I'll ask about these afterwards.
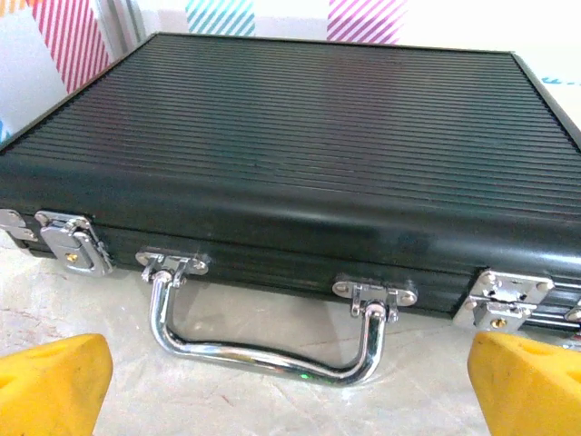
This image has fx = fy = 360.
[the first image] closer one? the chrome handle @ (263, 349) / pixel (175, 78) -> the chrome handle @ (263, 349)
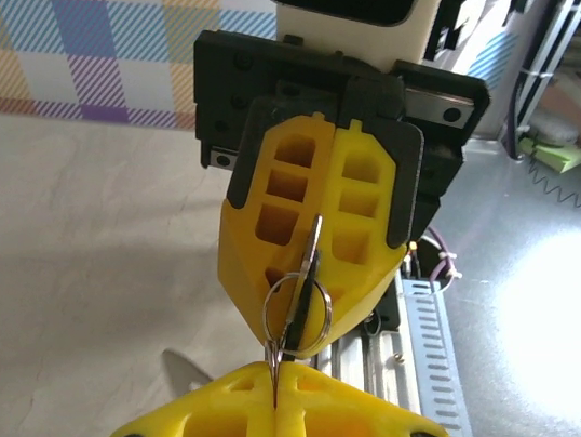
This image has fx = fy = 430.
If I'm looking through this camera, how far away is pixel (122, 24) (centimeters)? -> roughly 65.3 centimetres
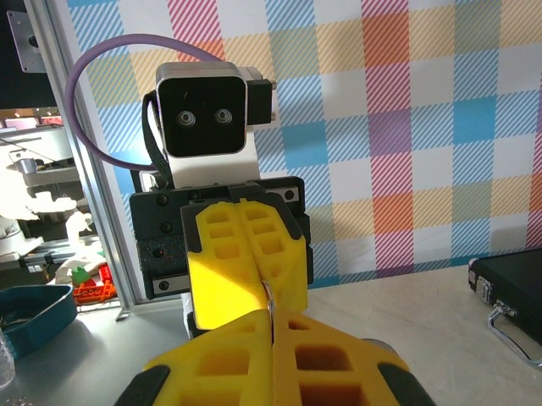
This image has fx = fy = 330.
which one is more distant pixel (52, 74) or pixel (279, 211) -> pixel (52, 74)
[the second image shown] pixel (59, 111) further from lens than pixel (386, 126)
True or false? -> true
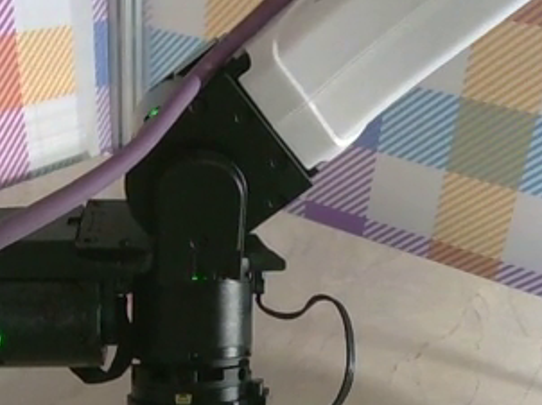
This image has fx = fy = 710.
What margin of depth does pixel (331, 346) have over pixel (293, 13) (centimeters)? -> roughly 33.6 centimetres
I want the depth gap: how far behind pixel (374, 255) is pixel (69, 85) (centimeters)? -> roughly 18.5 centimetres
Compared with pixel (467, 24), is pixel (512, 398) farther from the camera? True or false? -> true
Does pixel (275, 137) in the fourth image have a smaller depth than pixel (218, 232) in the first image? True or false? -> false
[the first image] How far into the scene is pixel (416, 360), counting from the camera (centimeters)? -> roughly 16.3 centimetres
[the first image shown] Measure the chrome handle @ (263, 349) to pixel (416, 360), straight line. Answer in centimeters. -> roughly 7.1 centimetres
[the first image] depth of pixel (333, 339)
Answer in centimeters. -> roughly 16.8 centimetres
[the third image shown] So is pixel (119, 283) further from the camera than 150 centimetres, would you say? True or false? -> false
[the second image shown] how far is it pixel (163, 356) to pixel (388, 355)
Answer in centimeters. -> roughly 21.2 centimetres
